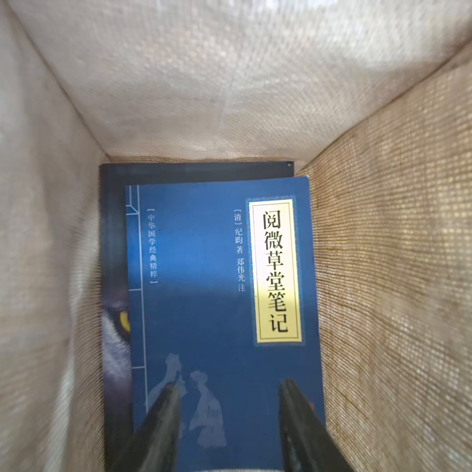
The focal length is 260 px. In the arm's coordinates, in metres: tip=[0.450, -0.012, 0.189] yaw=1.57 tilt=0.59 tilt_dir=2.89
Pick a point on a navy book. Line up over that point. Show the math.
Navy book: at (209, 307)
Where the gripper would land: (209, 333)
Error right in the image ≈ 0.000 m
Error up in the image ≈ 0.017 m
Image right, in the arm's axes = (cos(yaw), sin(yaw)) = (cos(1.57), sin(1.57)) = (0.001, 1.000)
Image up, in the arm's axes = (-sin(yaw), cos(yaw)) = (-1.000, 0.001)
Move = error right · image right + error up · image up = 0.000 · (0.001, 1.000) + 0.017 · (-1.000, 0.001) = (-0.017, 0.000) m
Goal = tip + move = (0.450, -0.012) + (-0.017, 0.000) = (0.433, -0.012) m
Distance to move = √((-0.017)² + 0.000²) = 0.017 m
Lined up already (within 0.02 m)? 0.017 < 0.02, so yes
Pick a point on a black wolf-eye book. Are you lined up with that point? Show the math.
Black wolf-eye book: at (116, 326)
Where the gripper would land: (209, 333)
Error right in the image ≈ -0.063 m
Error up in the image ≈ 0.004 m
Image right, in the arm's axes = (cos(yaw), sin(yaw)) = (cos(1.57), sin(1.57)) = (0.001, 1.000)
Image up, in the arm's axes = (-sin(yaw), cos(yaw)) = (-1.000, 0.001)
Move = error right · image right + error up · image up = -0.063 · (0.001, 1.000) + 0.004 · (-1.000, 0.001) = (-0.004, -0.063) m
Goal = tip + move = (0.450, -0.012) + (-0.004, -0.063) = (0.446, -0.075) m
Distance to move = √((-0.004)² + (-0.063)²) = 0.063 m
Lined up (within 0.02 m)? 0.063 ≥ 0.02, so no
